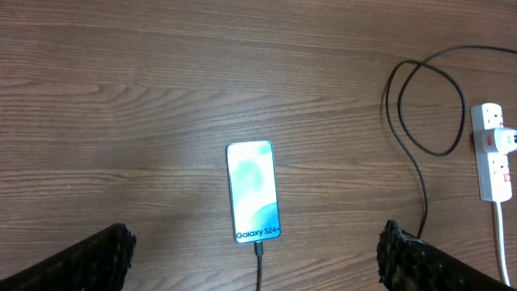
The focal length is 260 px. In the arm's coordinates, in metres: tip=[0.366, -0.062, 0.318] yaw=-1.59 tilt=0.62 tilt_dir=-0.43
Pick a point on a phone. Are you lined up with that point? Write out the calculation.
Phone: pixel (250, 157)
Going straight down, the gripper lands at: (199, 189)
Error right in the image ~ 0.079 m
Error up in the image ~ 0.051 m
Image right, in the arm's axes = (cos(yaw), sin(yaw)) = (cos(-1.59), sin(-1.59)) = (-0.019, -1.000)
Image up, in the arm's axes = (-sin(yaw), cos(yaw)) = (1.000, -0.019)
Move = error right * image right + error up * image up = 0.079 * (-0.019, -1.000) + 0.051 * (1.000, -0.019) = (0.049, -0.080) m
Target = tip + move = (0.366, -0.062) + (0.049, -0.080) = (0.415, -0.142) m
Length of the move = sqrt(0.049**2 + (-0.080)**2) = 0.094 m
Lined up (within 0.02 m)? 0.094 >= 0.02, so no
